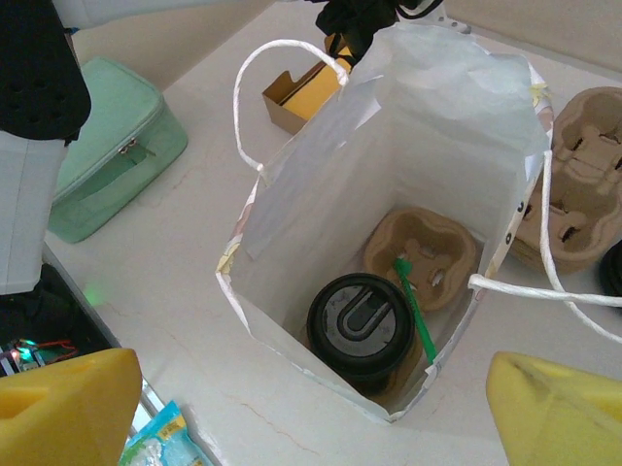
If the camera pans steadily, which direction, right or left, keeps the brown carrier in view the longest?
Answer: Right
To shove the brown carrier toward the middle of the image, which side of it do you press on, left or right?
Answer: Right
